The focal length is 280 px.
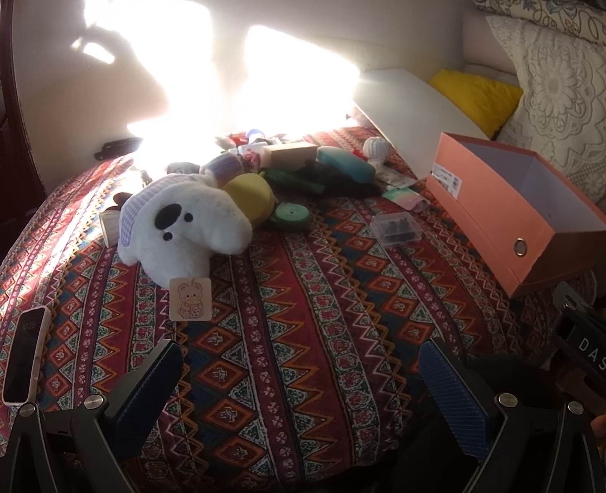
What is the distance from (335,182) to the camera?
18.44 inches

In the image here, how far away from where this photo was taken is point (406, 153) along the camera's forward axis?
1.947 feet

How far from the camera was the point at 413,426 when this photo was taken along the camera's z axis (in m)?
0.224

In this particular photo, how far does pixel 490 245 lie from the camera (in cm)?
36.9

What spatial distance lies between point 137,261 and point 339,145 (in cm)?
55.1

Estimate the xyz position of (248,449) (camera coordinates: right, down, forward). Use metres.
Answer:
(-0.048, 0.171, 0.202)

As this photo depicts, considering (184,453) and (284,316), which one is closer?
(184,453)

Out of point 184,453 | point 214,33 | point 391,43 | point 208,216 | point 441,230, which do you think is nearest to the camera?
point 184,453

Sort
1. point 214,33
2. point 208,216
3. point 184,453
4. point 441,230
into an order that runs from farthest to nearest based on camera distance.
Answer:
point 214,33
point 441,230
point 208,216
point 184,453

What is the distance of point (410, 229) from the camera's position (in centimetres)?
38.3

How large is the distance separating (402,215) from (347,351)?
234 mm

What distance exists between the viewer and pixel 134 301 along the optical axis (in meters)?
0.300

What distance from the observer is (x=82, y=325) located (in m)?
0.262

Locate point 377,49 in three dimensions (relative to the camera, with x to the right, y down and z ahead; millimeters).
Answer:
(250, -693, 746)

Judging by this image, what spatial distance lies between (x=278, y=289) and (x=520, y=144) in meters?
0.828

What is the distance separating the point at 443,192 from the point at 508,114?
0.488 metres

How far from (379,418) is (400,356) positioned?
6.9 cm

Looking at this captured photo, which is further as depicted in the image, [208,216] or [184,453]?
[208,216]

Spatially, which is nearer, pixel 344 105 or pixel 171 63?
pixel 171 63

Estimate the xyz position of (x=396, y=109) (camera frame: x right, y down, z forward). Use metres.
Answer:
(0.256, -0.398, 0.673)

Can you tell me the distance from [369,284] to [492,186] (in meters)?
0.252

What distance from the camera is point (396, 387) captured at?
0.246m

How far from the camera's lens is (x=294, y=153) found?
0.503m
